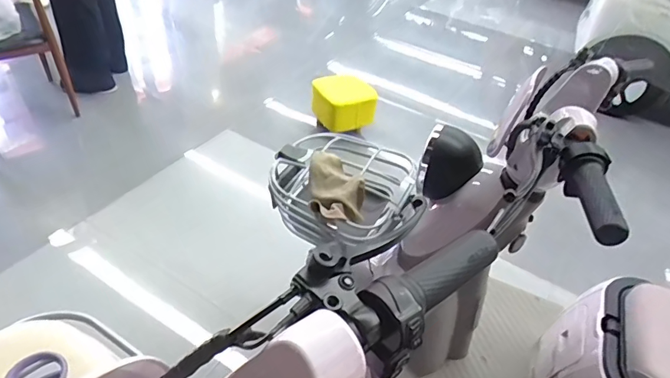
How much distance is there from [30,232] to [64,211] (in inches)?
7.17

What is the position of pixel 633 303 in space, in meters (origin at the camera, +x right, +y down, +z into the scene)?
(0.666, 0.254, 1.016)

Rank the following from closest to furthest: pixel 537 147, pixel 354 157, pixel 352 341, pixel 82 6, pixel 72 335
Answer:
pixel 352 341, pixel 537 147, pixel 72 335, pixel 354 157, pixel 82 6

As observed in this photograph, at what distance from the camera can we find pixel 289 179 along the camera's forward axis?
3.692 ft

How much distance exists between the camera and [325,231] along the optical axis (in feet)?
3.201

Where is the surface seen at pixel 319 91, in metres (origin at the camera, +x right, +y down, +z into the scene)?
(-0.076, -0.487, 2.289)

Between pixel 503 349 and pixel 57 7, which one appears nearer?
pixel 503 349

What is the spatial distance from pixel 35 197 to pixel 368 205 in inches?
75.57

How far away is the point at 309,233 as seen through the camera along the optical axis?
1.042 m

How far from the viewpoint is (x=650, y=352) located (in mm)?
877

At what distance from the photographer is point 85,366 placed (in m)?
0.630

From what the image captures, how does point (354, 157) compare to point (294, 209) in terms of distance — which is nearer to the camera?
point (294, 209)

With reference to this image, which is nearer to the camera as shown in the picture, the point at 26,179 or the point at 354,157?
the point at 354,157

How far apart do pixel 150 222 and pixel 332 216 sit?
4.355 feet

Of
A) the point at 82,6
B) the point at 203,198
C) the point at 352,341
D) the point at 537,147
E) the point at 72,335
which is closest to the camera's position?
the point at 352,341

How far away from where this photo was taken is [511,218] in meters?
0.663

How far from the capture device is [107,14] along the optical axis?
7.983 ft

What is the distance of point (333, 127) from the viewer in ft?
7.601

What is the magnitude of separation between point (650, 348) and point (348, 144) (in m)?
0.774

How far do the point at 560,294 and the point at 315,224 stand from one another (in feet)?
4.684

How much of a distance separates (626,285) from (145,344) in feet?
6.201

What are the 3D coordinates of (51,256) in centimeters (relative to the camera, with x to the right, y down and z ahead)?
(-115.4, 27.5, 185.6)

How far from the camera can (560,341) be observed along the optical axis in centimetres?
109.4
